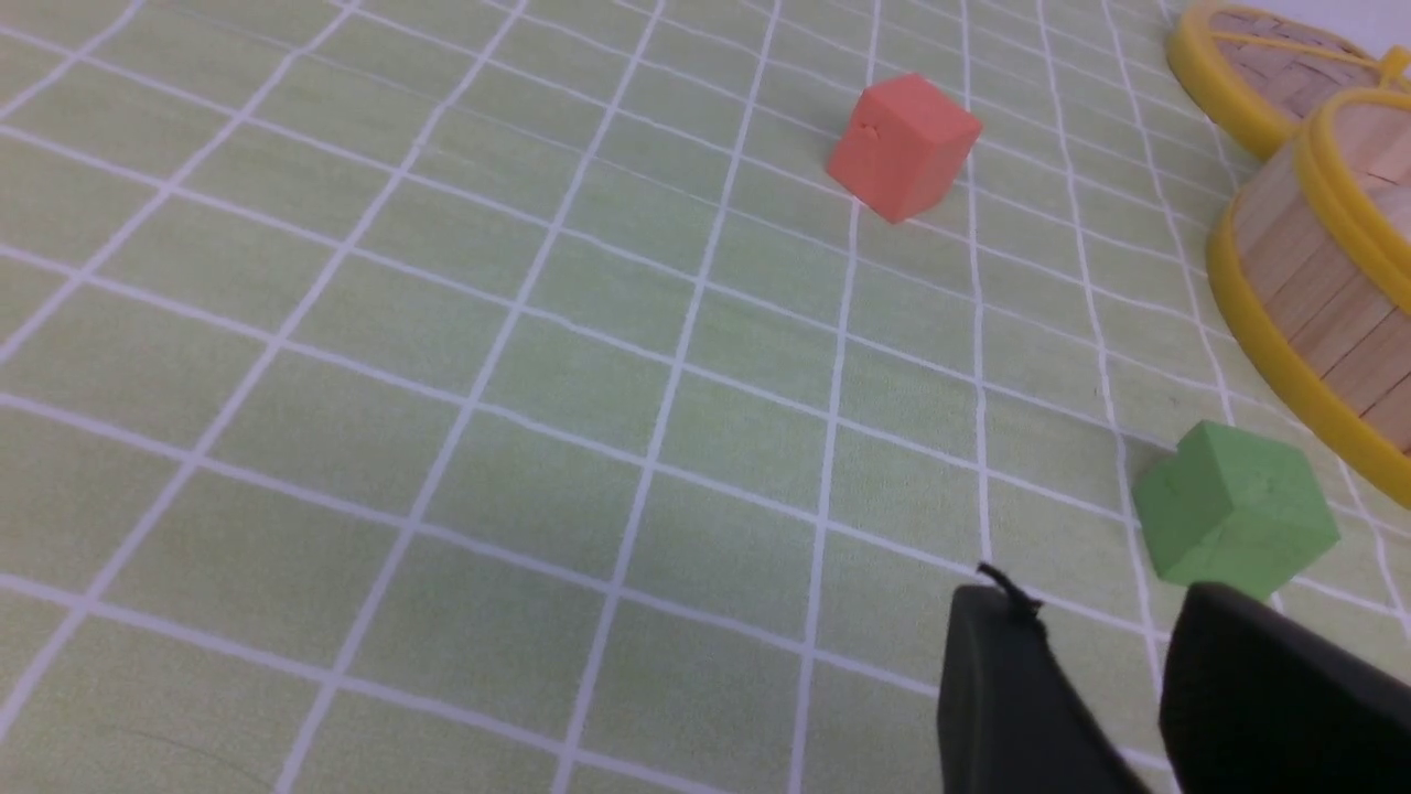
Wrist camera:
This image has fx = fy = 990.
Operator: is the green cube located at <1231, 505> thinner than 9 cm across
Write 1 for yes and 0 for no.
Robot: 1
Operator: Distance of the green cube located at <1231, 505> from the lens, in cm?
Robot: 28.1
